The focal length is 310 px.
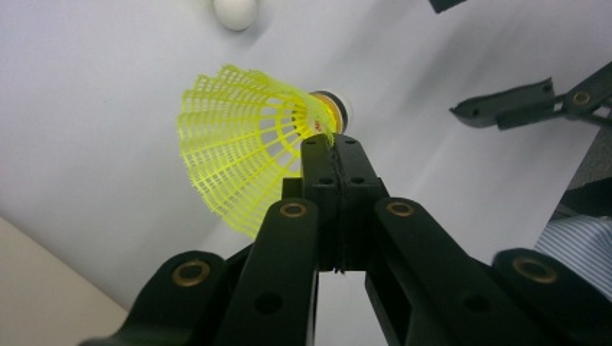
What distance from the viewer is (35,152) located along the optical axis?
18.8cm

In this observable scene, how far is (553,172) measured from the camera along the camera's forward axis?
0.762 feet

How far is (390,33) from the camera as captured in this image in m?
0.23

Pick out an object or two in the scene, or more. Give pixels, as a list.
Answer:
- mesh skirt [246, 152]

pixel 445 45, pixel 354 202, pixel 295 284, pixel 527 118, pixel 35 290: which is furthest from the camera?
pixel 445 45

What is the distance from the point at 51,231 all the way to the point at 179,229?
0.07m

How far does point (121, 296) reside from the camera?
185 mm

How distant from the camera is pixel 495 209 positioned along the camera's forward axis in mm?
223

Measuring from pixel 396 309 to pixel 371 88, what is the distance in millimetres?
177

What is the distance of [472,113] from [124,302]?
0.22m

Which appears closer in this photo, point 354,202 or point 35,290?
point 354,202

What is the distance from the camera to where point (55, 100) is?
0.19m

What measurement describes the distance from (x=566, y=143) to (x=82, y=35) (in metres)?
0.35

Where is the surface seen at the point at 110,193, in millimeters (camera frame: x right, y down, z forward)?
(-120, 13, 191)

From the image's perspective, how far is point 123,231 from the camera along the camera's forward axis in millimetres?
190

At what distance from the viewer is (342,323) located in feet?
0.66

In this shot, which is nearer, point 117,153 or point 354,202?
point 354,202

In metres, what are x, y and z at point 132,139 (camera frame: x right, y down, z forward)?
(-0.110, -0.022, 0.197)
